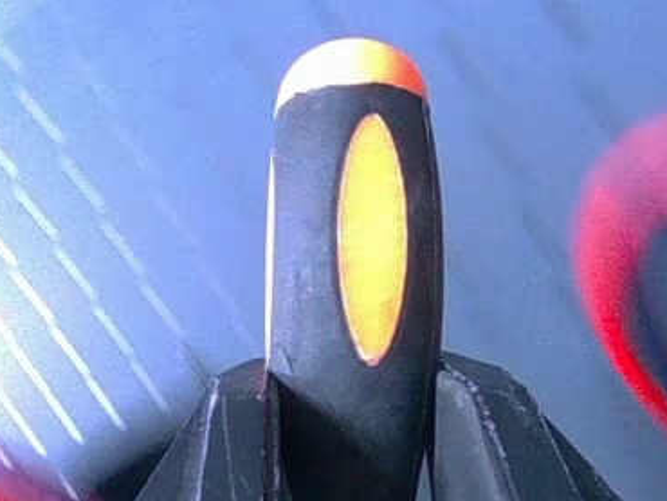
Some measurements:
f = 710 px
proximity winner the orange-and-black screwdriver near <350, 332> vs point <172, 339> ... orange-and-black screwdriver near <350, 332>
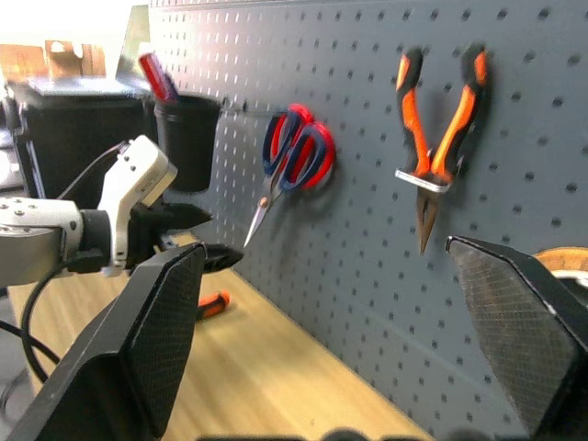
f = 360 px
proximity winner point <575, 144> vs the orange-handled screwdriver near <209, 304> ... point <575, 144>
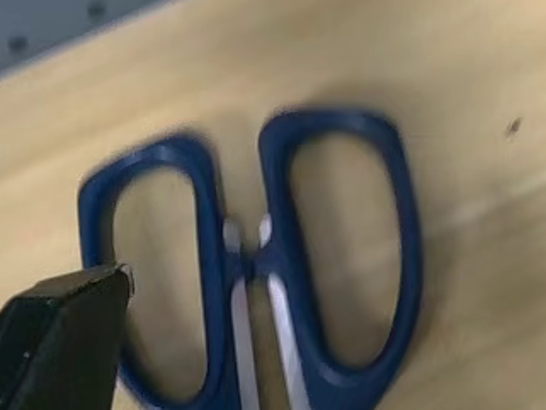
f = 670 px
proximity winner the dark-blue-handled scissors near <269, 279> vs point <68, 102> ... dark-blue-handled scissors near <269, 279>
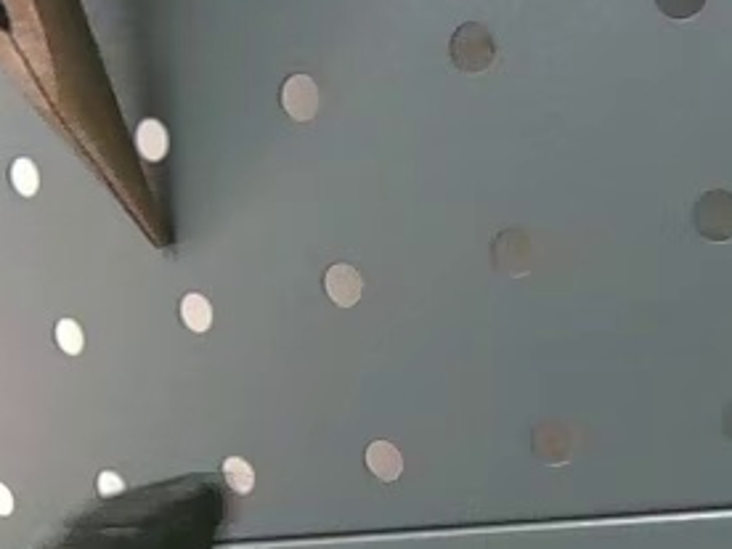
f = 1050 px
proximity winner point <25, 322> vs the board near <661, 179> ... board near <661, 179>
